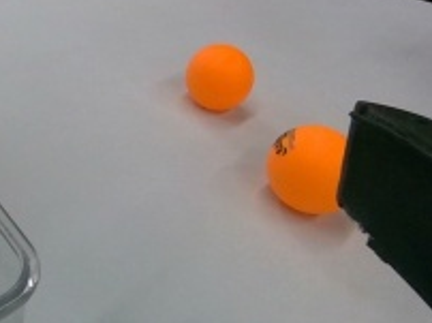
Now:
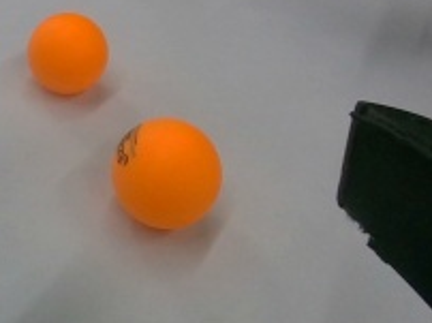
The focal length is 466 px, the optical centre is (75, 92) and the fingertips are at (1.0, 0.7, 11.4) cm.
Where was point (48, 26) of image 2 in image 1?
[205, 53]
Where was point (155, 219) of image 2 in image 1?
[303, 204]
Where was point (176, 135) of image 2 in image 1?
[327, 136]
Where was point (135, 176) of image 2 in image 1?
[291, 165]
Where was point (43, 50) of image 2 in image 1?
[201, 71]
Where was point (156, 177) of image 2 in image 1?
[311, 165]
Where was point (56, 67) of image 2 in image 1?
[211, 86]
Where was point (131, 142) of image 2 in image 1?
[289, 138]
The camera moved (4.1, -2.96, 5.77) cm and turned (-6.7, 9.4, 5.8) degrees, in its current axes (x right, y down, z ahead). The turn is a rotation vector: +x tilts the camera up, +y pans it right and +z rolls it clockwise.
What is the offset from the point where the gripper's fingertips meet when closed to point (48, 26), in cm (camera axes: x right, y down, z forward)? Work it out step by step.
Same point in image 1: (205, 53)
Lens distortion: small
Corrected for the turn = (205, 53) rotated by (6.7, -9.4, -5.8) degrees = (120, -10)
Disparity in x = 120 - 48 = 72 px
Pixels from centre = 120 - 75 = 45 px
Depth = (focal length * move right - pixels from centre * move ahead) / disparity = (466 * 4.1 - 45 * 5.77) / 72 = (1910.6 - 259.65) / 72 = 1650.95 / 72 = 22.9 cm
Right of the camera = (x - centre x) * depth / focal length = (48 - 75) * 22.9 / 466 = -1.3 cm
Down from the camera = (y - centre y) * depth / focal length = (26 - 92) * 22.9 / 466 = -3.2 cm
Offset = (right, down, depth) - fingertips = (-1.3, -3.2, 22.9) - (1.0, 0.7, 11.4) = (-2.3, -3.9, 11.5) cm
If I closed now, would that point be between the fingertips? no
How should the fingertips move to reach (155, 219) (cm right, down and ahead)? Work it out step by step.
Same point in image 1: (303, 204)
Lens distortion: small
Corrected for the turn = (303, 204) rotated by (6.7, -9.4, -5.8) degrees = (218, 125)
Disparity in y = 125 - 219 = -94 px
Pixels from centre = 125 - 92 = 33 px
Depth = (focal length * move down - pixels from centre * move ahead) / disparity = (466 * (-2.96) - 33 * 5.77) / (-94) = (-1379.36 - 190.41) / (-94) = -1569.77 / (-94) = 16.7 cm
Right of the camera = (x - centre x) * depth / focal length = (155 - 75) * 16.7 / 466 = 2.9 cm
Down from the camera = (y - centre y) * depth / focal length = (219 - 92) * 16.7 / 466 = 4.6 cm
Offset = (right, down, depth) - fingertips = (2.9, 4.6, 16.7) - (1.0, 0.7, 11.4) = (1.9, 3.9, 5.3) cm
If I closed now, would that point be between the fingertips? no
